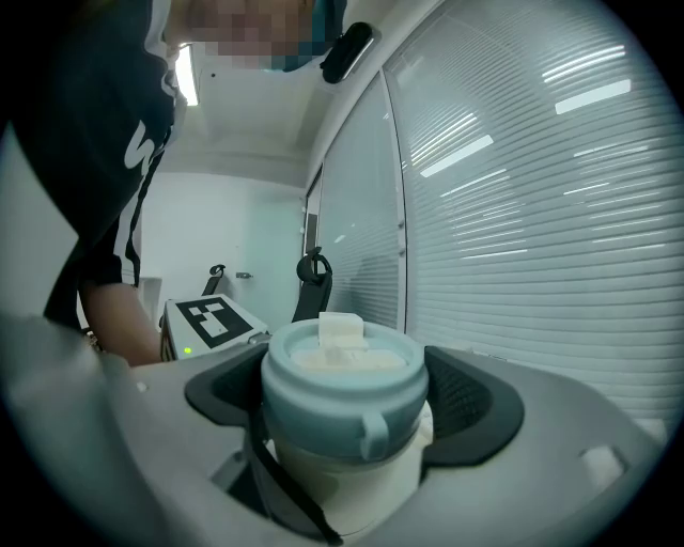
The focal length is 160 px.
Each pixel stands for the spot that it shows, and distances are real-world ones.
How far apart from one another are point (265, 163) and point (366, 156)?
2.295 metres

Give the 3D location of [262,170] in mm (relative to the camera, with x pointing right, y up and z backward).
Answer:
(-1348, 1591, -2208)

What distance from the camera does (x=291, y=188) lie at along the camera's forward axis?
7.830 feet

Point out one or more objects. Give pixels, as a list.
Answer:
- lid [343, 384]

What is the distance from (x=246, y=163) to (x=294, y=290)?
86.17 inches

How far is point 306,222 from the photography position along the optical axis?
2.446 meters

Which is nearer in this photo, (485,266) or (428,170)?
(485,266)

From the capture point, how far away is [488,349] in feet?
0.875

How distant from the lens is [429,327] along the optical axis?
1.388 feet

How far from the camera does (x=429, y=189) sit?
450mm

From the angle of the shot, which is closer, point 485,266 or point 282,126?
point 485,266

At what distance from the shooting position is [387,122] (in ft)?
2.055

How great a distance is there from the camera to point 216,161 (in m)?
1.898

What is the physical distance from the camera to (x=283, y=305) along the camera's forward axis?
2.245m

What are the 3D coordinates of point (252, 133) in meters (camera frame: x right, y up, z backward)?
(-1.612, 2.353, -2.077)

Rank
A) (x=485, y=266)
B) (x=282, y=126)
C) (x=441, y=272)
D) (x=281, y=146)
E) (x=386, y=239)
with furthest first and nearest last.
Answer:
(x=281, y=146) → (x=282, y=126) → (x=386, y=239) → (x=441, y=272) → (x=485, y=266)

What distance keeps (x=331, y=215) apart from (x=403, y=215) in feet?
2.632

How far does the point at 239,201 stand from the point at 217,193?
38.7 centimetres
